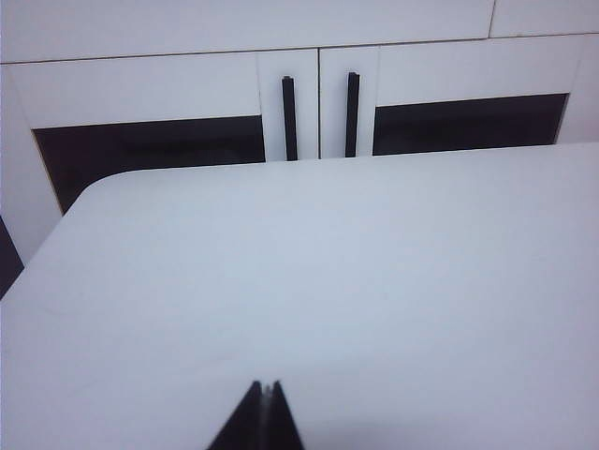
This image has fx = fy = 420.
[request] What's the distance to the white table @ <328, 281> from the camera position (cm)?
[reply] ~30.9 cm.
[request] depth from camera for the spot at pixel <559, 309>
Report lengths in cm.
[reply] ~27.8 cm.
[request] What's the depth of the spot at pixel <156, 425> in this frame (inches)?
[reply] ~8.5 in.
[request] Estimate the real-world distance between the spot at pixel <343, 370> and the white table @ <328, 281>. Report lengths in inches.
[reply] ~3.2 in.
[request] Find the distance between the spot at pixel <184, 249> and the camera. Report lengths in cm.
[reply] ~34.8 cm.
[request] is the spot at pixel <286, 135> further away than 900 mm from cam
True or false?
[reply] False.
